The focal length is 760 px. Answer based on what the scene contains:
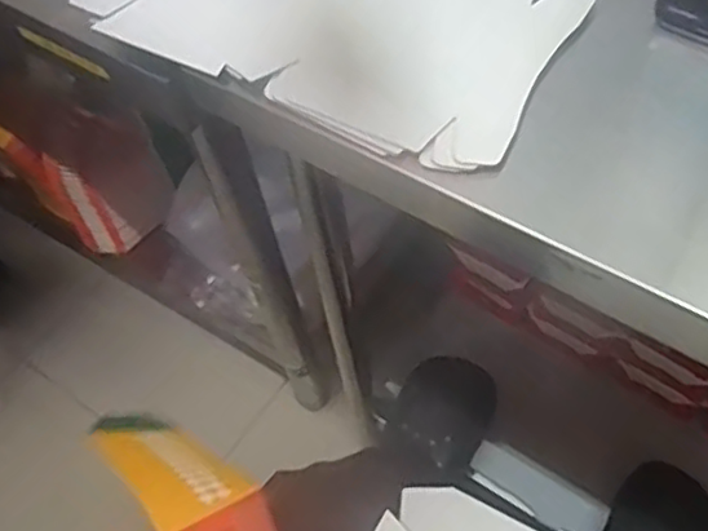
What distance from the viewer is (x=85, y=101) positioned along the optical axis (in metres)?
1.00

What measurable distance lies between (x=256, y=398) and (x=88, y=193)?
409 millimetres

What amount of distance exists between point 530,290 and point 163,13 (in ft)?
2.06

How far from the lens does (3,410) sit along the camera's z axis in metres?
1.25

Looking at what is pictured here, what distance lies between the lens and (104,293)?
1.29 metres

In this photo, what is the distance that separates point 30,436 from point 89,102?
22.02 inches

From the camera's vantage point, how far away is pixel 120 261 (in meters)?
1.21

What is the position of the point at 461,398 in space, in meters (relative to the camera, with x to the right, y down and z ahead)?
(0.129, 0.153, 0.908)

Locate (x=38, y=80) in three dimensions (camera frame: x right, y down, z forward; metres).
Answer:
(-0.420, -0.250, 1.017)

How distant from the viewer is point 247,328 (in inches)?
43.03

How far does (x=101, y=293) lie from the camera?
4.248ft

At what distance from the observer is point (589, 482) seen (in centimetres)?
103.9

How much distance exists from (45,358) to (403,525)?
937 mm

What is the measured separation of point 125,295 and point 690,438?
0.88m

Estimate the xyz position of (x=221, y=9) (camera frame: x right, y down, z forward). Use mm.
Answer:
(-92, -180, 520)

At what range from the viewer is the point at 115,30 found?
0.51 metres

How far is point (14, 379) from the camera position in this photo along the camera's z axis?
1263mm

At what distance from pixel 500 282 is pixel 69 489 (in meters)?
0.76
